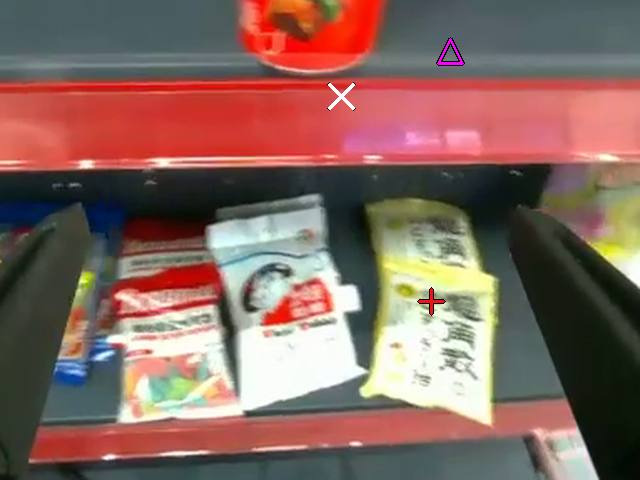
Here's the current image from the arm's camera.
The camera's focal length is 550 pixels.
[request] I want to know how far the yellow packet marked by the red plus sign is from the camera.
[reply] 66.8 cm
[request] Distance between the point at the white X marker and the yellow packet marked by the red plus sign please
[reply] 45.1 cm
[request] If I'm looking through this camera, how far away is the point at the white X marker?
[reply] 25.6 cm
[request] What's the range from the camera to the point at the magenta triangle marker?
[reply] 27.2 cm
